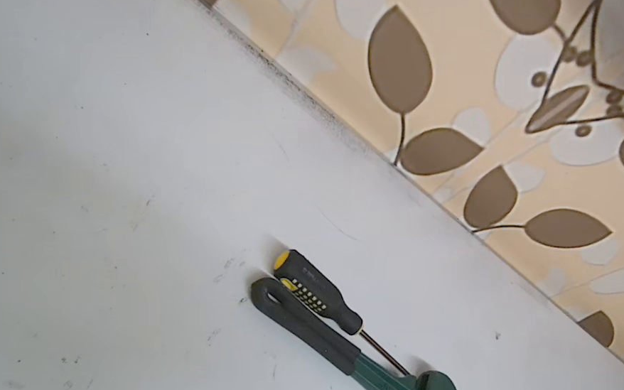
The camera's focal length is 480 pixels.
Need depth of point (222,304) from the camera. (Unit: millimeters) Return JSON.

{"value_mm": 349}

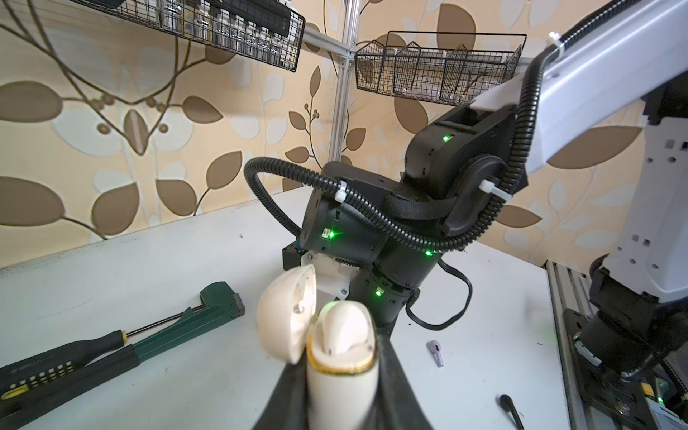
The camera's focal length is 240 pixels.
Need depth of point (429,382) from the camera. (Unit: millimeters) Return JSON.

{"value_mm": 295}

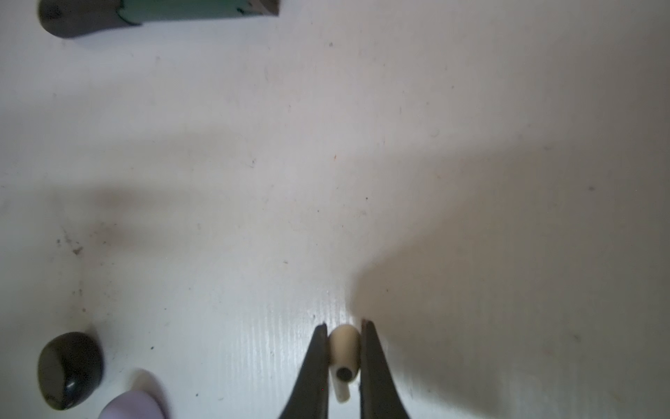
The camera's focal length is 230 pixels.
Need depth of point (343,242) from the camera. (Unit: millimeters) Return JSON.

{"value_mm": 110}

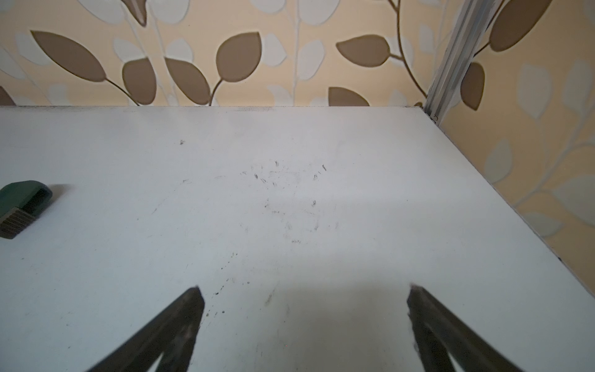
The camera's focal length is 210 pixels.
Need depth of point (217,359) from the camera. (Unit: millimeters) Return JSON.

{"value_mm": 153}

